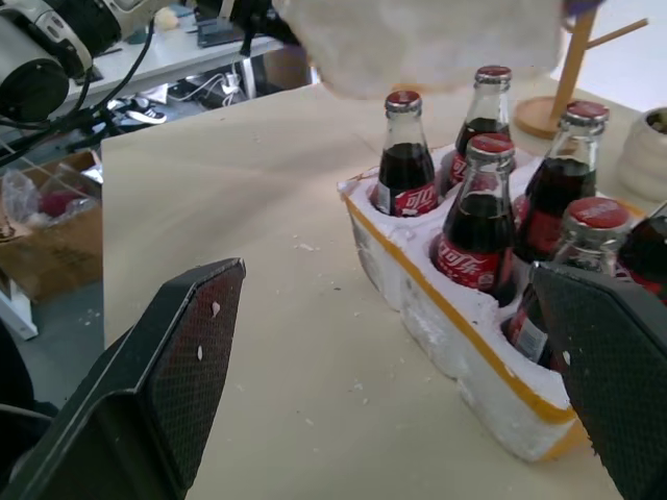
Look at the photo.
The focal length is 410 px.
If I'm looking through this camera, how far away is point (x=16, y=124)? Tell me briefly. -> Somewhere near 34.0 cm.
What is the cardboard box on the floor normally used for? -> It is normally used for storing or carrying things.
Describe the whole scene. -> Several glass bottles of dark soda with red labels stand in a white foam holder on a light-colored table, between two black gripper fingers. Another robot arm reaches in from the upper left, and a white object is held above the bottles. A cardboard box sits on the floor to the left, and a wooden stand is behind the bottles.
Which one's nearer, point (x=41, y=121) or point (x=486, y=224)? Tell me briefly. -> It looks like point (x=486, y=224) is nearer.
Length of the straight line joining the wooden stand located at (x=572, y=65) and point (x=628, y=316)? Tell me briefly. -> 64.0 cm
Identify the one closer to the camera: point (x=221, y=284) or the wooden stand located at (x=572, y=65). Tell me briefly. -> Point (x=221, y=284) is nearer the lens.
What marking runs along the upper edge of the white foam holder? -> A yellow-orange stripe of tape
